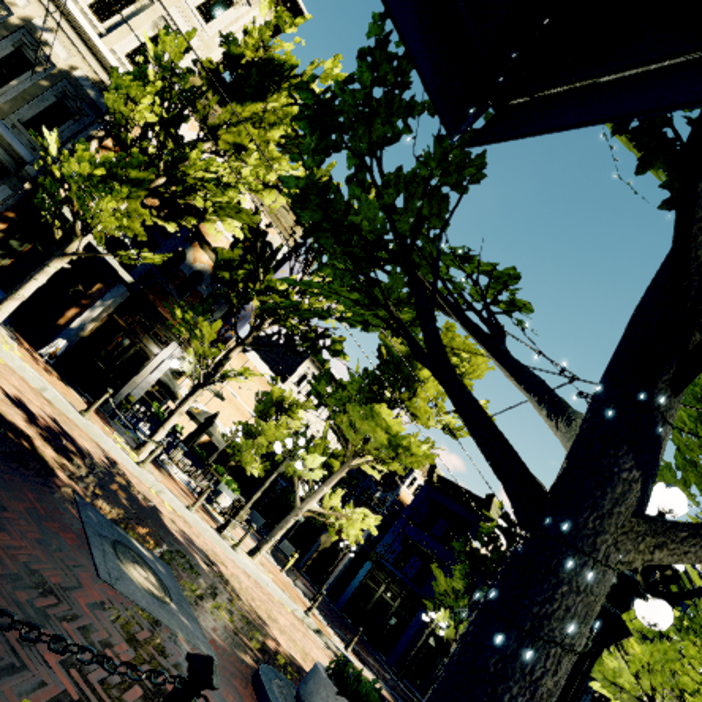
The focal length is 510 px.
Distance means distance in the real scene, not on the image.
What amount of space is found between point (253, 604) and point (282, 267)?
11.5 m

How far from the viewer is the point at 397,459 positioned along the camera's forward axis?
53.9ft

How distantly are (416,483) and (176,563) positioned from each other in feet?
110

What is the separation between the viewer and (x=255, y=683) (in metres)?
6.84

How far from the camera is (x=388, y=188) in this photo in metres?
2.58

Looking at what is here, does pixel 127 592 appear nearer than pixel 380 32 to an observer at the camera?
No

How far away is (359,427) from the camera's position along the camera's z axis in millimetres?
17148

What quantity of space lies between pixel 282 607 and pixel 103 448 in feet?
22.9

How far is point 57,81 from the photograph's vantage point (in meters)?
12.9

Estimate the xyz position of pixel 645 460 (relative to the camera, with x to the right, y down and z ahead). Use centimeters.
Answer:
(106, 38, 206)

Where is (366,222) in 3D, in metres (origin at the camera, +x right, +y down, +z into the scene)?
(0.06, -0.67, 2.56)

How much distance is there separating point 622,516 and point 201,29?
1822 cm

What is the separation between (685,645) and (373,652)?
25.0 m

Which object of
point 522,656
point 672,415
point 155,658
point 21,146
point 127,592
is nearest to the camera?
point 522,656

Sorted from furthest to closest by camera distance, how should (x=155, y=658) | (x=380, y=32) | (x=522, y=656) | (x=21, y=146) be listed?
1. (x=21, y=146)
2. (x=155, y=658)
3. (x=380, y=32)
4. (x=522, y=656)

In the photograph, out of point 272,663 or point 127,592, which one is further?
point 272,663

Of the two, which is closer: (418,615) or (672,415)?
(672,415)

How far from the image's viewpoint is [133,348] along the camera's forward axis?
16409mm

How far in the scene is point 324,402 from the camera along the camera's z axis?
17.1 m

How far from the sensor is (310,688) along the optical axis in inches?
278

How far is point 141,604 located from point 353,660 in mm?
15228

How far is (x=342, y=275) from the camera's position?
3697mm

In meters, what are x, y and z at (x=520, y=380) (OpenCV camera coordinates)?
(0.82, 0.12, 2.66)
